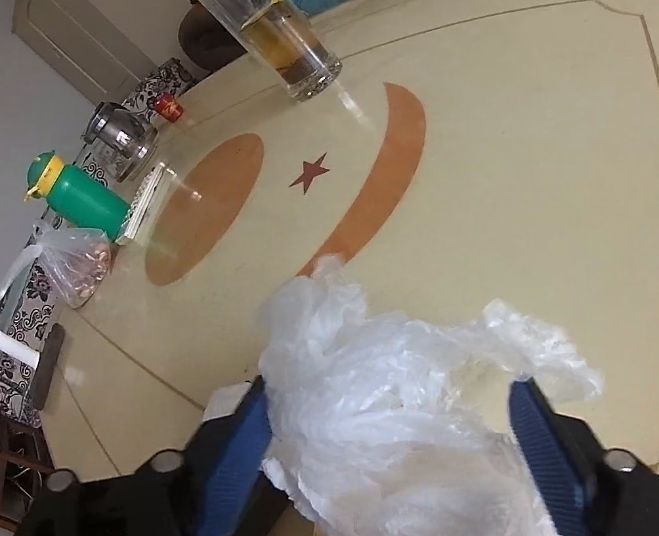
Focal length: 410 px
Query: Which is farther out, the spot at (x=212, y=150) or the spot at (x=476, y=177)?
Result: the spot at (x=212, y=150)
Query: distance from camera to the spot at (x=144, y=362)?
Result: about 0.345 m
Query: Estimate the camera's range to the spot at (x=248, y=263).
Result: about 0.301 m
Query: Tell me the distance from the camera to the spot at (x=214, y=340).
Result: about 0.284 m
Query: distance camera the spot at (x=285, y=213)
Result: about 0.303 m
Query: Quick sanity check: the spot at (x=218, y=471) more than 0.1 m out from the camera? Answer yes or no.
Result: no
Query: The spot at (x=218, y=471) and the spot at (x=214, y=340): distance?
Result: about 0.218 m
